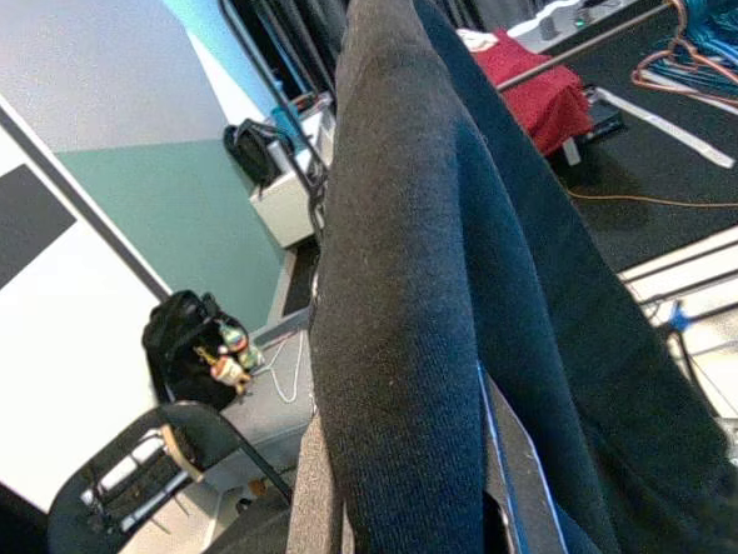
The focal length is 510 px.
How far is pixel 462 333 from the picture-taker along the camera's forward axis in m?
0.072

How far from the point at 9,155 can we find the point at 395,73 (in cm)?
151.4

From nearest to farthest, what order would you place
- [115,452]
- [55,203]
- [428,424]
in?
[428,424], [115,452], [55,203]

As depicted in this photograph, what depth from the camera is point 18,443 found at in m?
1.042

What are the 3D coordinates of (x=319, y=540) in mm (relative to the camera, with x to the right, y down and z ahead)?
(-6, 32, 61)

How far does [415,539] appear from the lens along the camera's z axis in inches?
2.35

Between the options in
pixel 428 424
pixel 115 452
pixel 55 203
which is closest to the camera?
pixel 428 424

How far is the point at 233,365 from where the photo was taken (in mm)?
1467

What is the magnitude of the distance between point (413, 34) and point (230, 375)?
1.437 meters

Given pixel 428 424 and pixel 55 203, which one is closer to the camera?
pixel 428 424

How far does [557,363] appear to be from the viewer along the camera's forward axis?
0.108 meters

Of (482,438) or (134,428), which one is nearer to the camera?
(482,438)

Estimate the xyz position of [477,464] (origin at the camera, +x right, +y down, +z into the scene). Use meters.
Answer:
(0.014, 0.024, 0.066)

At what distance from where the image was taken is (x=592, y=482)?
0.108m

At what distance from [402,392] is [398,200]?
0.031 meters

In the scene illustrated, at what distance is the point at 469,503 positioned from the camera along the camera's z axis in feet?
0.206

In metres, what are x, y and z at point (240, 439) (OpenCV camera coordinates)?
(-0.252, 0.320, 1.006)

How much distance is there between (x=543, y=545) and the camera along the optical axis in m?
0.063

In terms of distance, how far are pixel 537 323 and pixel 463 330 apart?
0.041 meters

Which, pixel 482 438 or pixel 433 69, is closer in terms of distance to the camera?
pixel 482 438

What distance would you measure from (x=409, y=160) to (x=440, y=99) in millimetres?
23

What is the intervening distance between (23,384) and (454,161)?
127.8 centimetres

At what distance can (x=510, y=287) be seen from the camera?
0.105m
